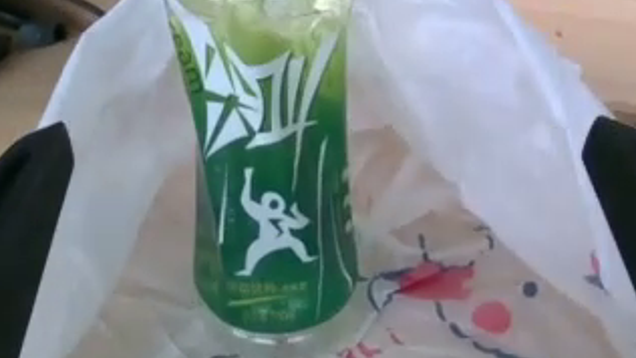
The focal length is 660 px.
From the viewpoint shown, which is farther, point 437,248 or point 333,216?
point 437,248

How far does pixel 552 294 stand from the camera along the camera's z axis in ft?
0.975

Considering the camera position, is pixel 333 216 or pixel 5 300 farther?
pixel 333 216

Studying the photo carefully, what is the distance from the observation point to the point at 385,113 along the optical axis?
0.314 meters

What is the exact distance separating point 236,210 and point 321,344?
7.8 centimetres

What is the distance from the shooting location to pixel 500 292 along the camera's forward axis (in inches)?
11.93

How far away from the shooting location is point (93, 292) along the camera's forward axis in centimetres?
26.6

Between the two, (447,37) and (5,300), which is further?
(447,37)

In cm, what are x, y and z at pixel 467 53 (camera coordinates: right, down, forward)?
(6.1, -5.2, 27.1)

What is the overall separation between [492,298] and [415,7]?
0.134 metres

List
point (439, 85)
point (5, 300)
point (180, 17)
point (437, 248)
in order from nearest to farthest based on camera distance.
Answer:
point (5, 300) < point (180, 17) < point (439, 85) < point (437, 248)

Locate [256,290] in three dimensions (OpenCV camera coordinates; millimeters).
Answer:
(-24, 43, 255)

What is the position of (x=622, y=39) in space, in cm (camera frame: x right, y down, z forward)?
(20.7, -9.6, 45.5)

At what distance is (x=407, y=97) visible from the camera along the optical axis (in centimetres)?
29.4

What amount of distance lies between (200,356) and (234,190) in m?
0.084

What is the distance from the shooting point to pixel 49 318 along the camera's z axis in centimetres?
23.4

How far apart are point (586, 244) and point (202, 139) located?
15.6 cm

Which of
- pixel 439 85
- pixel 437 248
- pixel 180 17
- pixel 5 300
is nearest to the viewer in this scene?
pixel 5 300

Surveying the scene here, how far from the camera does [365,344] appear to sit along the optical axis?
28.0 centimetres

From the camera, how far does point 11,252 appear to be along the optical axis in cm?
9.1

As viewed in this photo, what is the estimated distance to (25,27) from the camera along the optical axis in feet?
1.879

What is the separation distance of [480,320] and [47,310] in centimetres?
17.9

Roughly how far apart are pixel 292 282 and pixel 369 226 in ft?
0.303
